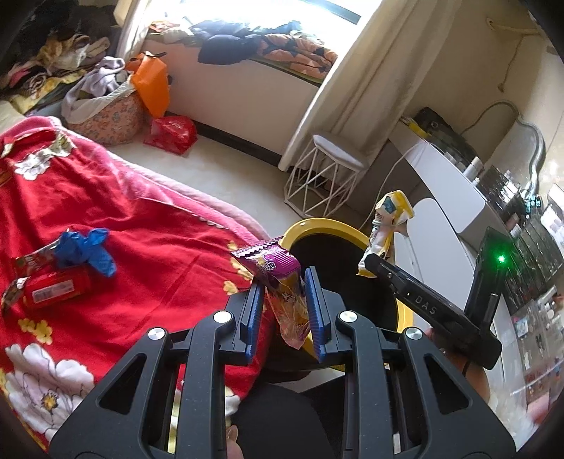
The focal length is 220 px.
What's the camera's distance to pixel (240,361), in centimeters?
6.7cm
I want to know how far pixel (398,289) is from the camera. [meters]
0.164m
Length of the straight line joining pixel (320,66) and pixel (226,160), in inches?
33.5in
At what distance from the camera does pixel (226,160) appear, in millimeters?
1355mm
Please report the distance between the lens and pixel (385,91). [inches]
38.5in
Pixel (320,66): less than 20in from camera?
no
